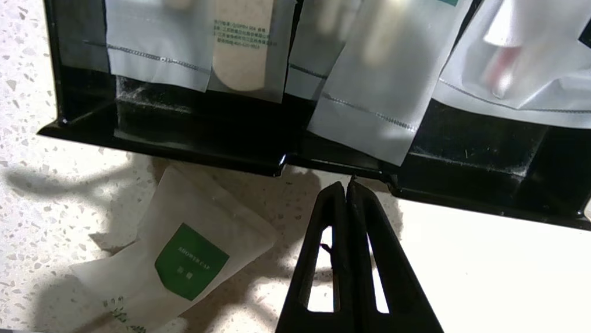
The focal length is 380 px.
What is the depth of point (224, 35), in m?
0.15
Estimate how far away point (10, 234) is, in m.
0.20
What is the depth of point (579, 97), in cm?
13.6
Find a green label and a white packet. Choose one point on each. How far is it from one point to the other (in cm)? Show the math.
Green label: pixel (191, 259), depth ≈ 17.4 cm
White packet: pixel (204, 234), depth ≈ 17.7 cm
Offset in the image plane ≈ 1.3 cm
Depth offset = 17.7 − 17.4 = 0.3 cm
Total distance = √(offset in the image plane² + depth offset²) = √(1.3² + 0.3²) = 1.3 cm
